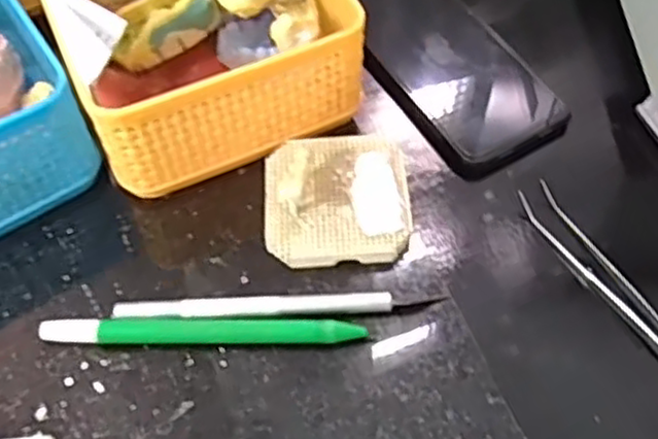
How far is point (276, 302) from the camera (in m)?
0.31
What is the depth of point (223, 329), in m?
0.30
